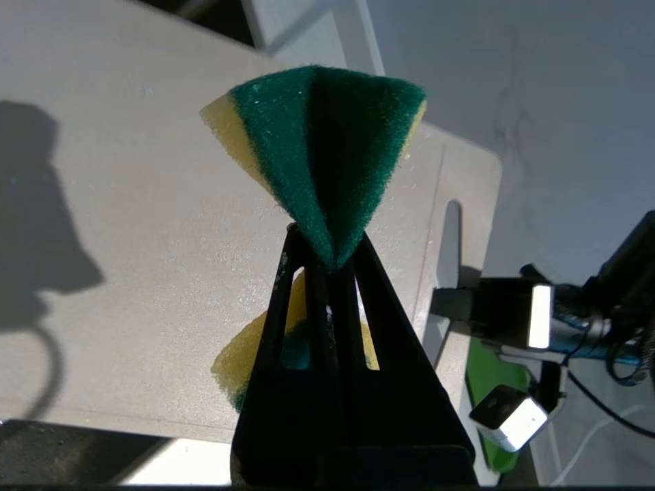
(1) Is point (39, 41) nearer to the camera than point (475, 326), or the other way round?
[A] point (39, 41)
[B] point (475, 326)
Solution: [A] point (39, 41)
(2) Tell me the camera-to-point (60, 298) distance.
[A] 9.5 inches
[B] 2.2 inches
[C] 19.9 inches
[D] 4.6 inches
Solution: [A] 9.5 inches
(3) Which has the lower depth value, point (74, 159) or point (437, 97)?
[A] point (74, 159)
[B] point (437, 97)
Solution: [A] point (74, 159)
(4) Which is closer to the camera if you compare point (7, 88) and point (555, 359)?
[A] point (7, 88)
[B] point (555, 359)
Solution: [A] point (7, 88)
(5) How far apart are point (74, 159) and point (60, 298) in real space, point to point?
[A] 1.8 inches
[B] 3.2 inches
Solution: [B] 3.2 inches
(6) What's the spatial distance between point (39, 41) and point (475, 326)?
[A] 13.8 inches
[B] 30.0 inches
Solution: [A] 13.8 inches
